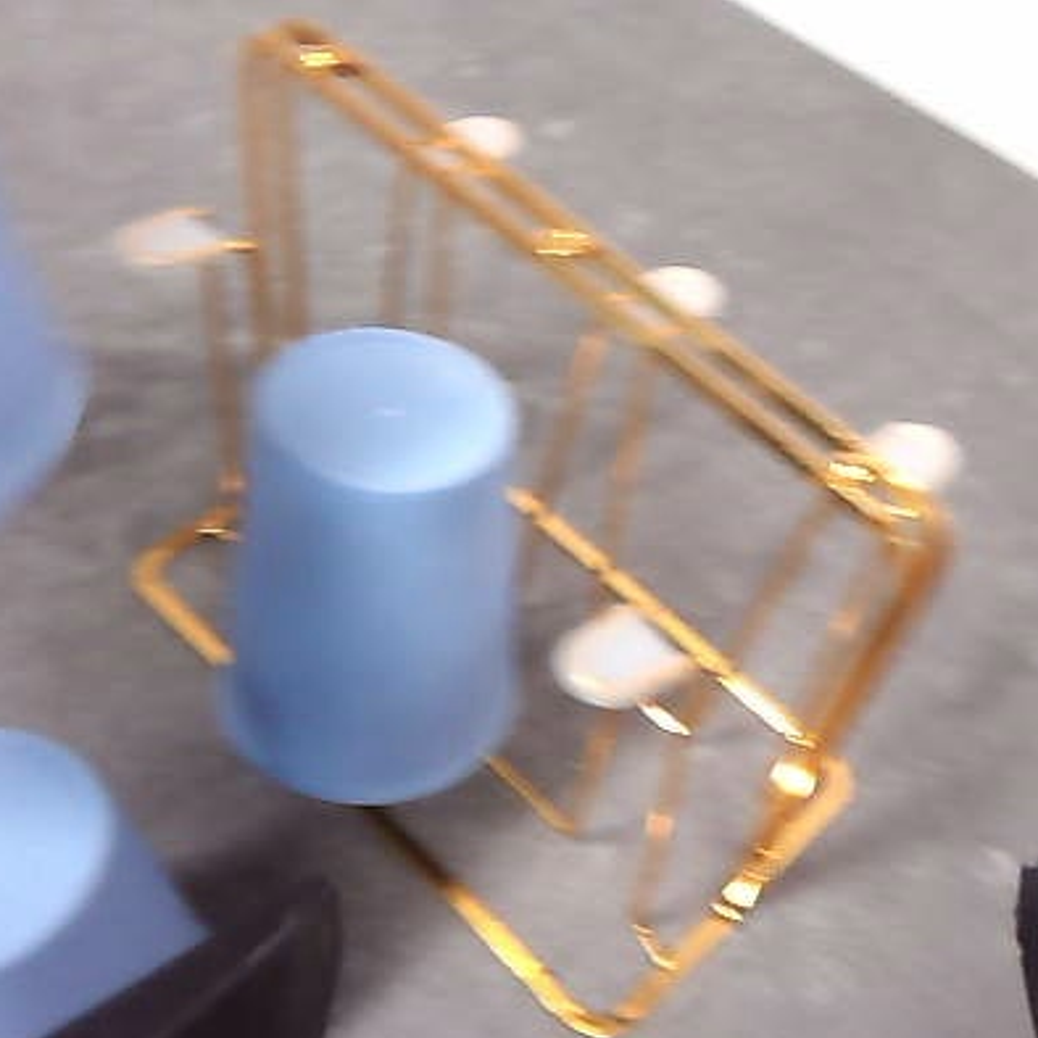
Is the blue cup at pixel 370,694 more than 0.08 m wide, edge to edge? Write 1 for yes and 0 for no. Answer: 0
How far is the blue cup at pixel 370,694 from me, looking through this camera? Round it. Answer: About 0.30 m
How long is the blue cup at pixel 370,694 at its longest point? Round it. Answer: About 0.12 m
